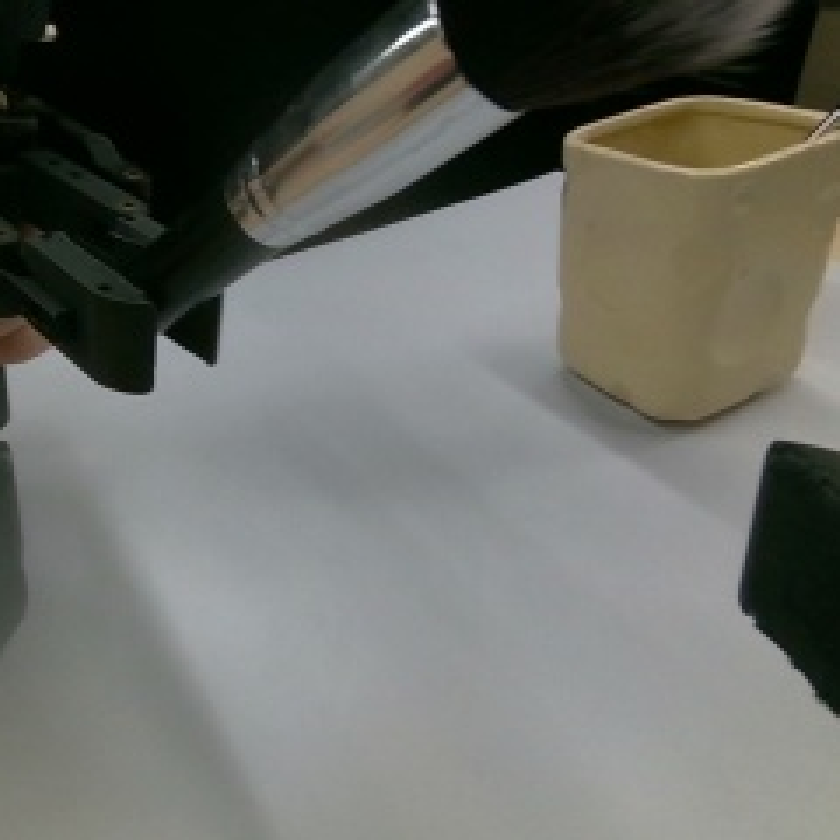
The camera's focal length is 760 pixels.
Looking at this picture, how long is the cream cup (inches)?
Roughly 5.4 inches.
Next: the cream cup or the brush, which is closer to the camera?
The brush.
